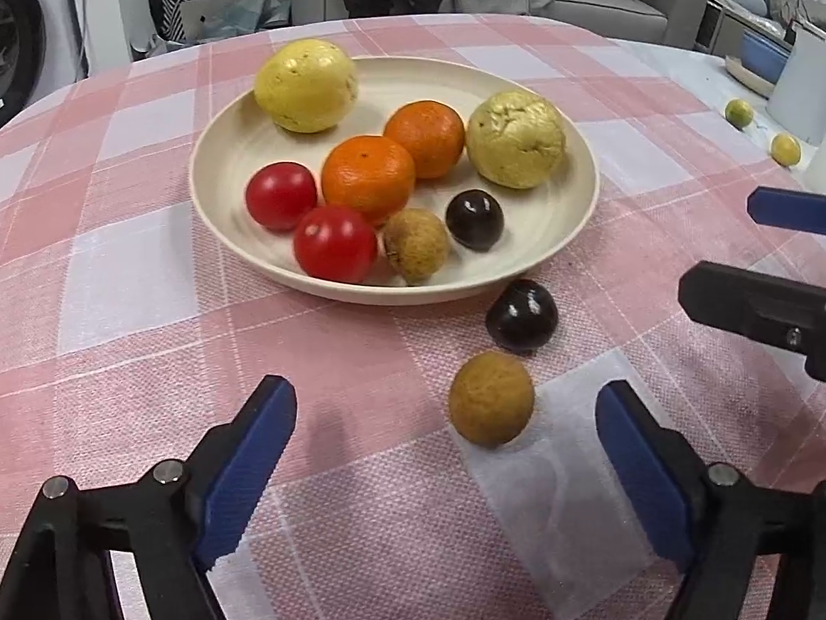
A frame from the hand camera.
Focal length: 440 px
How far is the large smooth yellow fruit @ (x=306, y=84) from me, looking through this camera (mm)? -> ~196 millimeters.
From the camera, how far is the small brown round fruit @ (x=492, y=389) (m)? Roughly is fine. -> ~0.12 meters.
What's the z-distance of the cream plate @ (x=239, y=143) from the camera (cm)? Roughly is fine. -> ~21 centimeters.
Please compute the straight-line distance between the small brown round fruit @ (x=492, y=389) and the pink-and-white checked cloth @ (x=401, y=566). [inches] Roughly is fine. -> ~2 inches.
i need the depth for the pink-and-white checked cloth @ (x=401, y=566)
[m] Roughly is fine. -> ~0.10 meters.
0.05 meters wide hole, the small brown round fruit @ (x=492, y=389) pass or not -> Yes.
